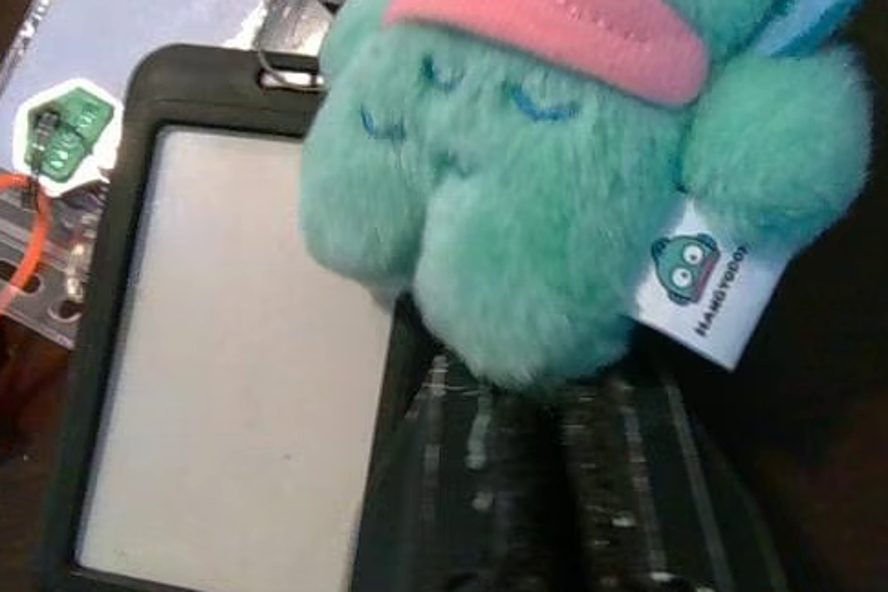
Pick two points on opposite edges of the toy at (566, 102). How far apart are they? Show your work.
Actual span ≈ 6.2 cm
Opposite edges: (323, 102), (872, 102)
Apparent span = 872 - 323 = 549 px
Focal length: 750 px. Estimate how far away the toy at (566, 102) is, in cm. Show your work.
Depth = focal length * actual span / apparent span = 750 * 6.2 / 549 = 8.5 cm
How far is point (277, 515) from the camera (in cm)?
10.4
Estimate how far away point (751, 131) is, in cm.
7.8
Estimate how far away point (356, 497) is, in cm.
10.2
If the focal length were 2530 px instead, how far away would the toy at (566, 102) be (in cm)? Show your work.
Depth = focal length * actual span / apparent span = 2530 * 6.2 / 549 = 28.6 cm
